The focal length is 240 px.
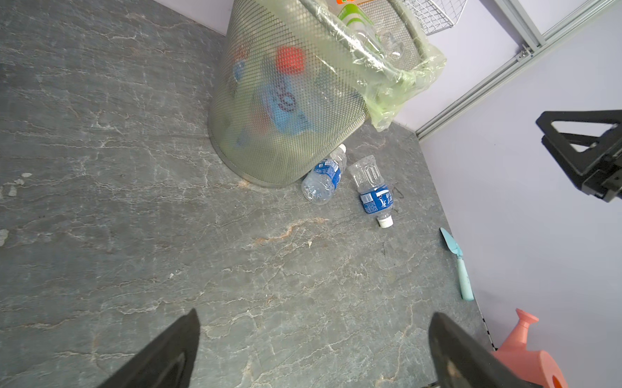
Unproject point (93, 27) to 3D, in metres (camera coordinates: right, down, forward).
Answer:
(-0.358, -0.255, 0.384)

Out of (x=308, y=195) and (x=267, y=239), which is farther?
(x=308, y=195)

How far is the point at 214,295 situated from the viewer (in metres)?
0.323

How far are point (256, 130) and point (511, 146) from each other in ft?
2.649

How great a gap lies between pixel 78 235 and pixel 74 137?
0.416 ft

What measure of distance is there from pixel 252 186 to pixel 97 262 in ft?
0.752

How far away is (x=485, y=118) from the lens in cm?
81.3

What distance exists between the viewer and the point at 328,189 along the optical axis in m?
0.451

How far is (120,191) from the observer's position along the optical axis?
312mm

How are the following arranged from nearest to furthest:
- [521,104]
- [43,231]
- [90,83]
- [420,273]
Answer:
[43,231] < [90,83] < [420,273] < [521,104]

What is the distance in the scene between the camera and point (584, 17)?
62.9cm

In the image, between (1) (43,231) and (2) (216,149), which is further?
(2) (216,149)

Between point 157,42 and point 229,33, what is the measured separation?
24.7 centimetres

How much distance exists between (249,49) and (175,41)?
1.021ft

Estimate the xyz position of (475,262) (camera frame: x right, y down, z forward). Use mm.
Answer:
(531, 207, 774)

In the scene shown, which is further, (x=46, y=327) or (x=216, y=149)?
(x=216, y=149)

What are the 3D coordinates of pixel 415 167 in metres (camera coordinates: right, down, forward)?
(0.360, -0.086, 0.821)

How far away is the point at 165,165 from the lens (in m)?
0.358

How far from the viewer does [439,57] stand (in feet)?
1.005

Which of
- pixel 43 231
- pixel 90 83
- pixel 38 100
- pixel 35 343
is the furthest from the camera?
pixel 90 83

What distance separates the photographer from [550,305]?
61.4 centimetres

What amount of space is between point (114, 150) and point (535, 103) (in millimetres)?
1029

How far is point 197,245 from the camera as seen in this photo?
0.337 meters
